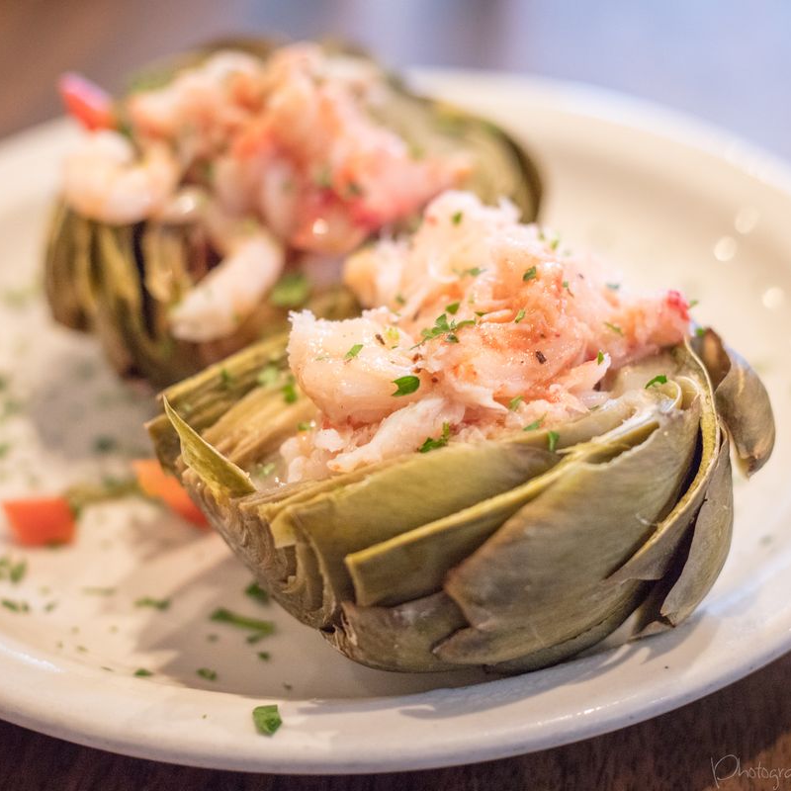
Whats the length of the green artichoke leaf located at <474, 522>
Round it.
0.05 m.
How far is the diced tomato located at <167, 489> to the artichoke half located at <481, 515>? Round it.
0.09 m.
